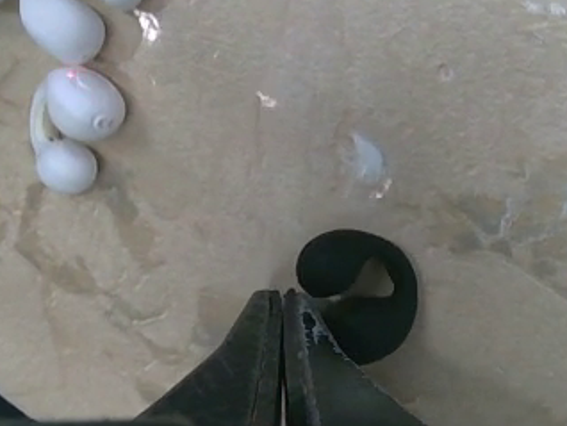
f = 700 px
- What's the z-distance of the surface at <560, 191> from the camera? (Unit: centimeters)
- About 12.9 centimeters.
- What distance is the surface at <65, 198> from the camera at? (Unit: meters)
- About 0.166 meters from the camera.
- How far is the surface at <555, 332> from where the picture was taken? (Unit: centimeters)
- It's about 13.4 centimeters away.
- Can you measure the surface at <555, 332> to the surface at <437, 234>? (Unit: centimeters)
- The distance is about 2.9 centimeters.
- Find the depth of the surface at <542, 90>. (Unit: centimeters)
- Approximately 12.7 centimeters.
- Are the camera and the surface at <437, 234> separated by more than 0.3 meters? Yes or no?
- no
